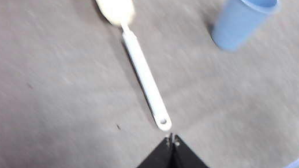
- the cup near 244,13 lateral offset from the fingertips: right 4.7 inches
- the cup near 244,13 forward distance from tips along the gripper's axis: 13.2 inches
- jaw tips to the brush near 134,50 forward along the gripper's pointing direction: 10.8 inches
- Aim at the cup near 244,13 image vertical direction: up
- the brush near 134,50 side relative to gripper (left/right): left
